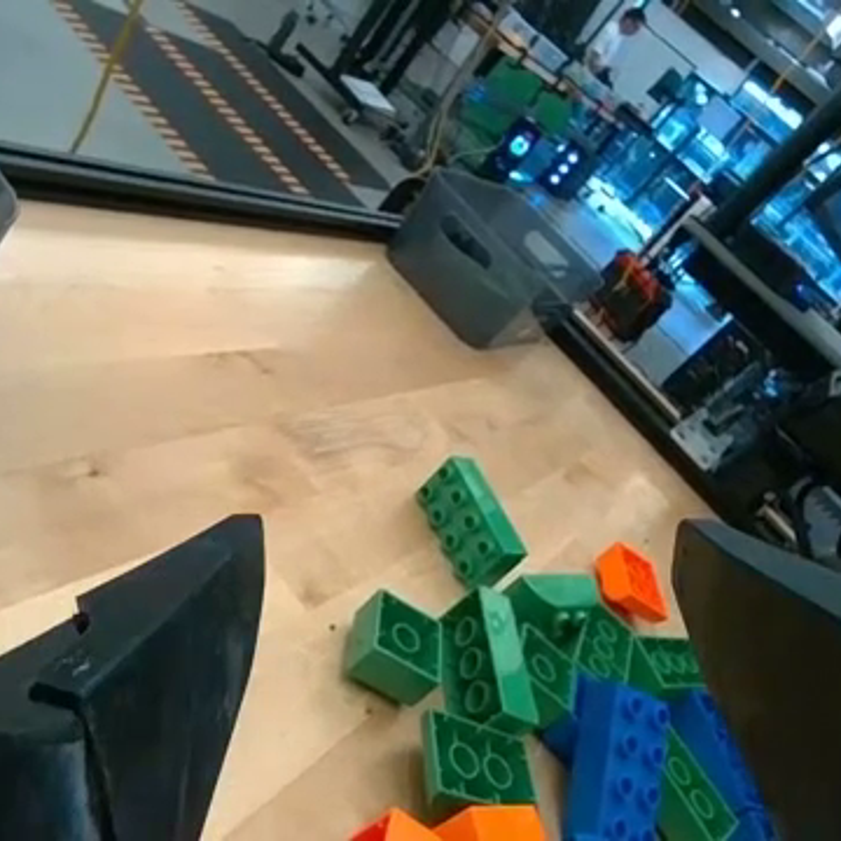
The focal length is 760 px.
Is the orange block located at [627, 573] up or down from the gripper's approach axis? down
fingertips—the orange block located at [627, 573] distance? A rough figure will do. 38 centimetres
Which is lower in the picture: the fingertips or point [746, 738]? point [746, 738]
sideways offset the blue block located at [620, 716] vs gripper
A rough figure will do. 8 centimetres to the right
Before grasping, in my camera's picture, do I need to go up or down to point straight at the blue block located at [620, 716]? down
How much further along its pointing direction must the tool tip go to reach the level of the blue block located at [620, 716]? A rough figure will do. 16 centimetres
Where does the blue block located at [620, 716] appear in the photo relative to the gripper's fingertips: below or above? below
